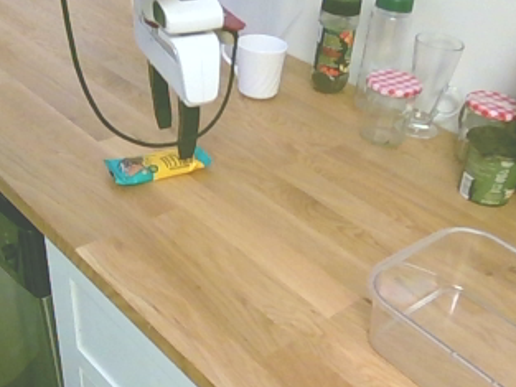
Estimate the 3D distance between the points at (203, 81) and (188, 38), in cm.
4.7
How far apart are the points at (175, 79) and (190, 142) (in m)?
0.093
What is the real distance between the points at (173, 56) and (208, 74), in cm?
5.1
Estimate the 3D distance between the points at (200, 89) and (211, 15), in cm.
7.7
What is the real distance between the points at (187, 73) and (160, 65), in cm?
9.0
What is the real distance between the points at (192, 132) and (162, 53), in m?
0.098
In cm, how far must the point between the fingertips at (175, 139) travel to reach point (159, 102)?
5.3
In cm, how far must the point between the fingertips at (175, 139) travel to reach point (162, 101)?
5.4
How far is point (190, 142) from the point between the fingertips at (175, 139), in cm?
5.5
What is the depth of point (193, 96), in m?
0.709
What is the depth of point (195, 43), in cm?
68.5
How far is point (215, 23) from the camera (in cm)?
68.5
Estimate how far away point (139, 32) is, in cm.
81.6
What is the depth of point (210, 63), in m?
0.698
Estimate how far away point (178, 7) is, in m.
0.674
